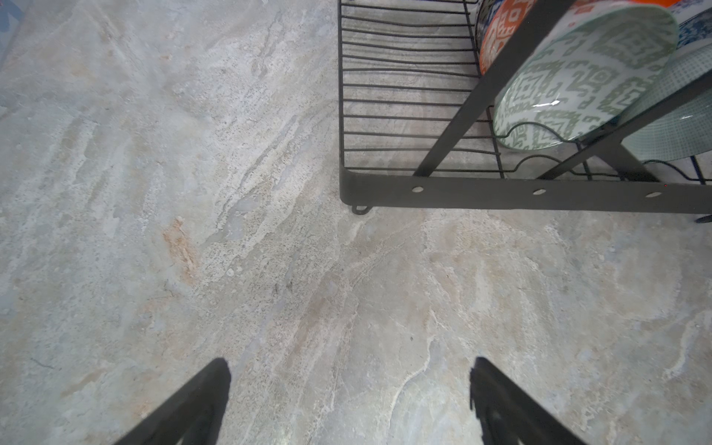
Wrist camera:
Input: How far back from the lens is point (197, 333)? [cm]
Output: 19.4 centimetres
Input: What's the depth to point (381, 310)? [cm]
Output: 21.0 centimetres
Input: How far do you reckon point (174, 95) is from point (539, 267)? [cm]
Output: 39.1 centimetres
Input: If you measured straight from point (174, 253) to point (378, 132) with a ruler, what would you get? [cm]
Output: 21.5 centimetres
Input: the depth at point (539, 267)? [cm]
Output: 23.3 centimetres
Input: Find which of point (174, 253) and point (174, 95) lies farther from the camera.
Output: point (174, 95)
Input: How far would I have to move to get from point (197, 333) to point (381, 310) in a straight line? [cm]
Output: 14.7 centimetres
